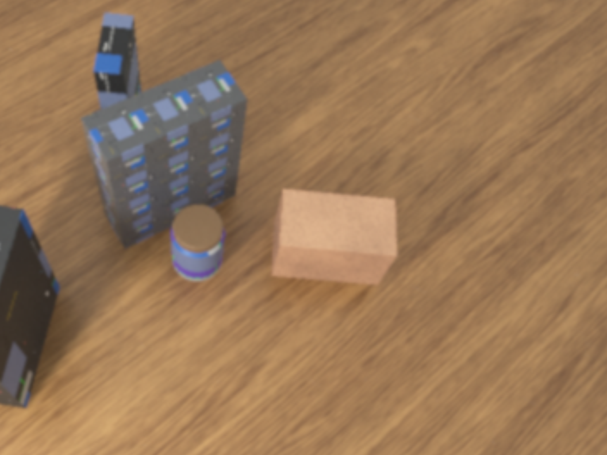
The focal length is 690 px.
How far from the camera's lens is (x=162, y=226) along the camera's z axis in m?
0.908

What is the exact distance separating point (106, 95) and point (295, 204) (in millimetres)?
265

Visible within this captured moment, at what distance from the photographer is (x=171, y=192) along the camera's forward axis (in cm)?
84.3

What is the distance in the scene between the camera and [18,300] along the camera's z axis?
0.700 m

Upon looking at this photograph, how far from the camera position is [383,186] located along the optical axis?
1.001 metres

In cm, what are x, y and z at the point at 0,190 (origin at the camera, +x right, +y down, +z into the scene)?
(-40.6, -5.0, 91.0)

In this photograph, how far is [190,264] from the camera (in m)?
0.843

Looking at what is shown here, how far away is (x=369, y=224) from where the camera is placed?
0.859 m

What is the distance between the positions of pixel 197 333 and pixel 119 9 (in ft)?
1.763

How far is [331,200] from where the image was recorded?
2.842ft

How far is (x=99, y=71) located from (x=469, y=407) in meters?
0.606

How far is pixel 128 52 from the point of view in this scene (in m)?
0.822

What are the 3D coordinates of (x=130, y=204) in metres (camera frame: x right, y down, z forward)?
(-0.204, -0.027, 0.808)
